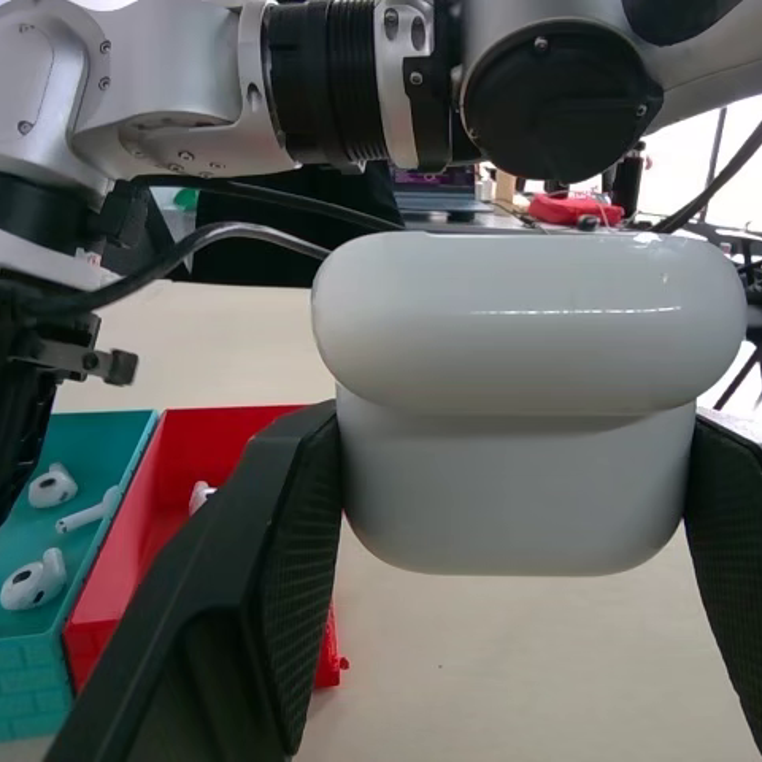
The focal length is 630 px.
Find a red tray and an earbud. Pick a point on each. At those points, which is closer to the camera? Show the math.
Red tray: at (194, 440), depth ~ 34.2 cm
Earbud: at (35, 583), depth ~ 26.1 cm
Depths: 26.1 < 34.2
Answer: earbud
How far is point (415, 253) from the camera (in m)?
0.08
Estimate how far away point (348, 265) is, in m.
0.08
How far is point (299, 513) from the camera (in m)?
0.07
